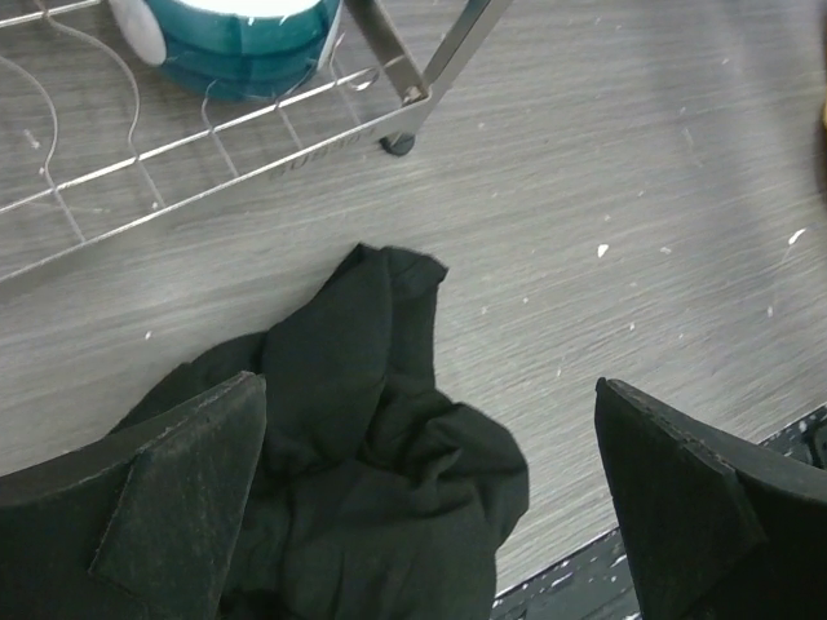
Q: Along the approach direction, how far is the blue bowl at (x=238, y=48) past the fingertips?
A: ~16.8cm
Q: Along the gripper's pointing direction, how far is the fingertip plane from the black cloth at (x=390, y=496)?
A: ~1.2cm
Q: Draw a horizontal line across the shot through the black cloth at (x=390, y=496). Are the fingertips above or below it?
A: above
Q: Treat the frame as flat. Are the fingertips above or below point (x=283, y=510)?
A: above
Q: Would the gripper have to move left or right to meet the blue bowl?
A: left
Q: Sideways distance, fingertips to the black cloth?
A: left: 1.8cm
